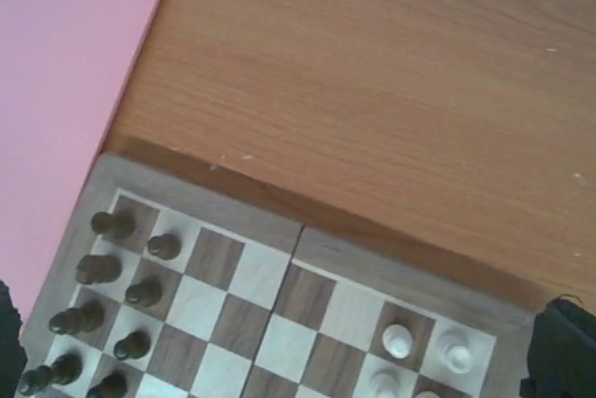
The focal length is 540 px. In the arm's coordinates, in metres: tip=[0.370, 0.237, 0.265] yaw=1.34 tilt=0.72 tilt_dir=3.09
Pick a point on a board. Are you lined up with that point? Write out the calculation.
Board: at (267, 323)
Going straight down, the gripper lands at: (339, 286)
Gap right in the image ≈ -0.042 m
Gap up in the image ≈ -0.021 m
Image right, in the arm's axes = (cos(yaw), sin(yaw)) = (cos(1.34), sin(1.34)) = (0.229, 0.973)
Image up, in the arm's axes = (-sin(yaw), cos(yaw)) = (-0.973, 0.229)
Move = gap right * image right + gap up * image up = -0.042 * (0.229, 0.973) + (-0.021) * (-0.973, 0.229) = (0.011, -0.046) m
Goal = tip + move = (0.370, 0.237) + (0.011, -0.046) = (0.381, 0.191) m
Distance to move = sqrt(0.011^2 + (-0.046)^2) = 0.047 m
Lined up (within 0.02 m)? 0.047 >= 0.02, so no
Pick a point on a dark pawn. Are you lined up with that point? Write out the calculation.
Dark pawn: at (63, 371)
Going straight down, the gripper lands at: (339, 286)
Gap right in the image ≈ -0.162 m
Gap up in the image ≈ -0.051 m
Image right, in the arm's axes = (cos(yaw), sin(yaw)) = (cos(1.34), sin(1.34)) = (0.229, 0.973)
Image up, in the arm's axes = (-sin(yaw), cos(yaw)) = (-0.973, 0.229)
Move = gap right * image right + gap up * image up = -0.162 * (0.229, 0.973) + (-0.051) * (-0.973, 0.229) = (0.013, -0.169) m
Goal = tip + move = (0.370, 0.237) + (0.013, -0.169) = (0.383, 0.068) m
Distance to move = sqrt(0.013^2 + (-0.169)^2) = 0.169 m
Lined up (within 0.02 m)? 0.169 >= 0.02, so no
